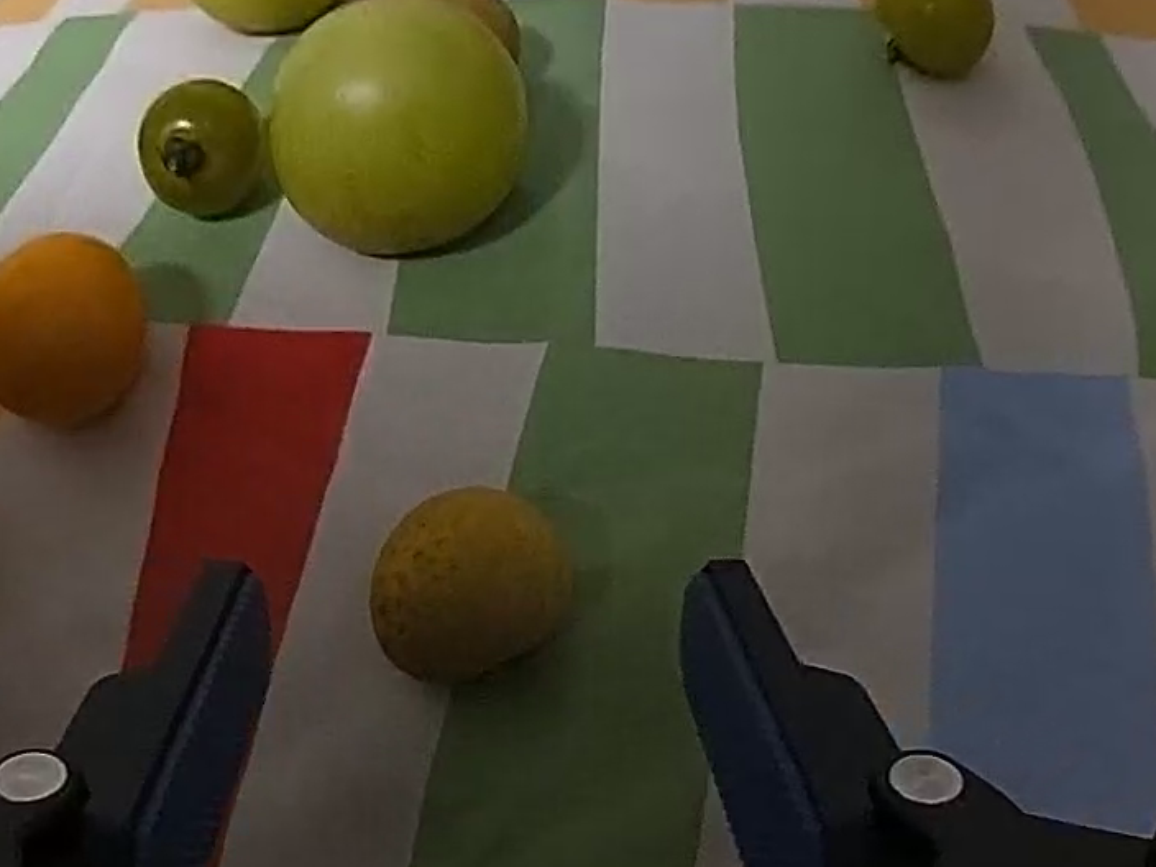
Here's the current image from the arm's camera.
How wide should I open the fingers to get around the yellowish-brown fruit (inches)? Edge to edge, the yellowish-brown fruit spans 1.1 in.
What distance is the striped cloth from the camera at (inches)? The image puts the striped cloth at a depth of 5.7 in.
